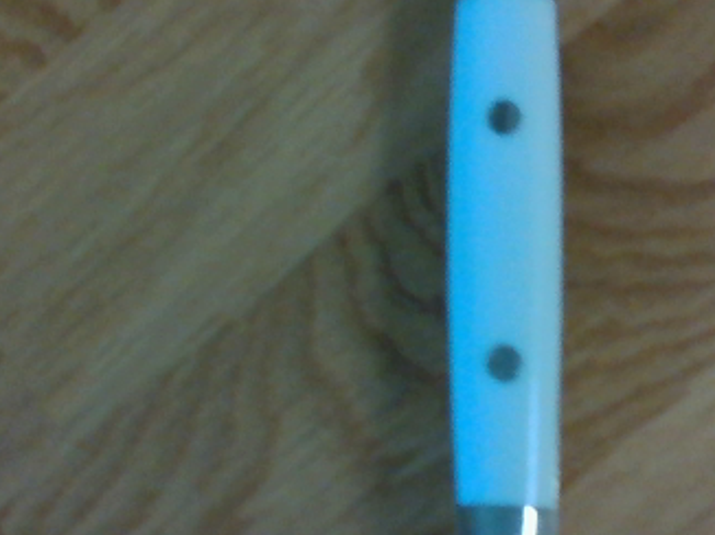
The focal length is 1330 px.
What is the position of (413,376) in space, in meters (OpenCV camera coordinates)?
(0.008, 0.016, 0.192)

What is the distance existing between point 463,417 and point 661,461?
31 millimetres

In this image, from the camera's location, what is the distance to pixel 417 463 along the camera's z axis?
0.189 meters

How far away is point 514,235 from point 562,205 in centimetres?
2.0

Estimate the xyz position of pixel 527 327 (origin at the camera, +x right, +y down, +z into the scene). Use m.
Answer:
(0.023, 0.008, 0.176)

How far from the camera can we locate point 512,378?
6.88 inches

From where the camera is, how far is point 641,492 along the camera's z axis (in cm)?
18.6

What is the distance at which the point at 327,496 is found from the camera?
0.189 m

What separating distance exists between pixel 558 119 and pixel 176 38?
0.061m

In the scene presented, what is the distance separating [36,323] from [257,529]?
4.6 cm

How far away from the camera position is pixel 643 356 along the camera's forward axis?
19.0cm

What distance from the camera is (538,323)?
177mm

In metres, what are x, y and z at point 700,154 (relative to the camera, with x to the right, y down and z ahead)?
(0.050, -0.016, 0.196)

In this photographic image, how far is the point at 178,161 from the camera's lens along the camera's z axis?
0.664ft

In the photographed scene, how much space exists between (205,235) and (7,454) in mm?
43

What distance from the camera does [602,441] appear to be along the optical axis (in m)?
0.188

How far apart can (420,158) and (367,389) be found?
0.036 meters

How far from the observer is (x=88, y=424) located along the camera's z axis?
0.194m
